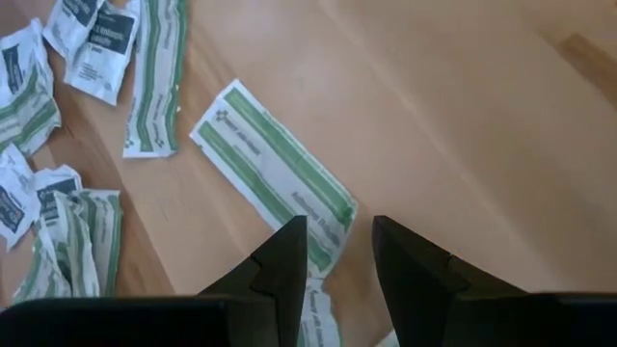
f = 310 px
Is the perpendicular distance from the green-striped strip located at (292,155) to the gripper's pointing axis at most 0.012 m? Answer: nope
What 3D move in camera directions (left/right, up/down, forward/back) takes the green-striped strip located at (292,155) to the position of the green-white strip packet located at (287,186)? Measure in m. Answer: 0.002 m to the left, 0.012 m down, 0.000 m forward
